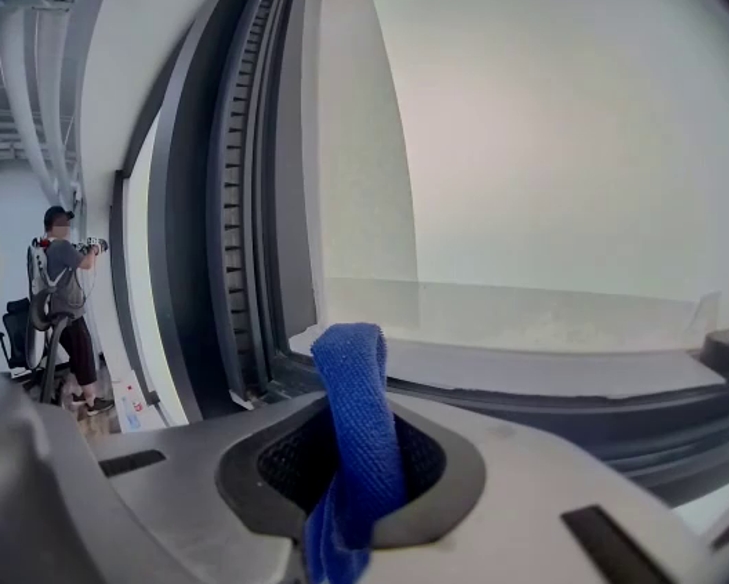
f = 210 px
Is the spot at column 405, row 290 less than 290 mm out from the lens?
Yes
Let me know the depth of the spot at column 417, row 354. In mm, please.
137
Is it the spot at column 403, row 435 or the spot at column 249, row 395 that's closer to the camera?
spot at column 403, row 435
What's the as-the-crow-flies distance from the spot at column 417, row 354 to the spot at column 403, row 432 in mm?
77
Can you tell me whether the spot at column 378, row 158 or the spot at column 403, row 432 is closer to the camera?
spot at column 403, row 432
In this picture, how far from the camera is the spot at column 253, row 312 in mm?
137
